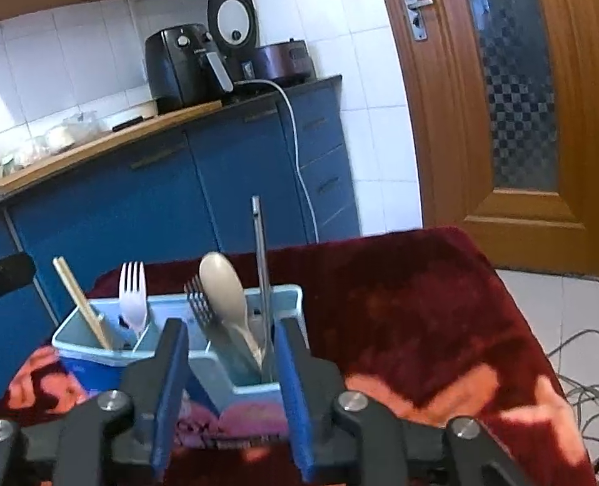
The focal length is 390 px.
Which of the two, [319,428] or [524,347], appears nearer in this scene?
[319,428]

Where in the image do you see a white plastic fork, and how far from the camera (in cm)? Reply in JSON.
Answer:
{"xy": [132, 299], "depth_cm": 28.4}

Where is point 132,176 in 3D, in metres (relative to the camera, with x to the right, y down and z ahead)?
(-0.358, -0.145, 0.766)

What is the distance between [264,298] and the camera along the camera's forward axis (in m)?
0.268

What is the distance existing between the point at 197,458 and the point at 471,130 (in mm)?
1298

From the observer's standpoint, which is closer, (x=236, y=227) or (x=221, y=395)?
(x=221, y=395)

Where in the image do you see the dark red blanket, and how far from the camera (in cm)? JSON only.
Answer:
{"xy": [416, 299], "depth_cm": 39.5}

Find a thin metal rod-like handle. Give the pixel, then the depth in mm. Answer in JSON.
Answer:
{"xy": [261, 260], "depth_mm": 265}

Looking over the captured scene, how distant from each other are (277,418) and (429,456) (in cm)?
20.0

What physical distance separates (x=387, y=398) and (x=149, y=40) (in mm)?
1227

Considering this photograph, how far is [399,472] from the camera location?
6.2 cm

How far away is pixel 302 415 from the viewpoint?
3.21 inches

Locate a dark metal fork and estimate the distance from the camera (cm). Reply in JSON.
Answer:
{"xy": [206, 313], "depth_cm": 26.8}

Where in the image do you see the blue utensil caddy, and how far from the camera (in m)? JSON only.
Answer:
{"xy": [78, 349], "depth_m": 0.235}

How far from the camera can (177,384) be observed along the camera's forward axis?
9.2 centimetres

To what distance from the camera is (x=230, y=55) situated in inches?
52.12

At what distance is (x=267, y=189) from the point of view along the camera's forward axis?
1146 mm

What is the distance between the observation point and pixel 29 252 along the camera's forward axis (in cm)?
59.2

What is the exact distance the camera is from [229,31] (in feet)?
4.381

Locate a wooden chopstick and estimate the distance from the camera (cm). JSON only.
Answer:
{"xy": [81, 299], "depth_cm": 28.8}

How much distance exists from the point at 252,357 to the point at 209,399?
0.051 metres

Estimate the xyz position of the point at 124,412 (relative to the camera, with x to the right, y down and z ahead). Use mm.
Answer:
(-36, 37, 71)

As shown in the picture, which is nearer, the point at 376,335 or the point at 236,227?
the point at 376,335
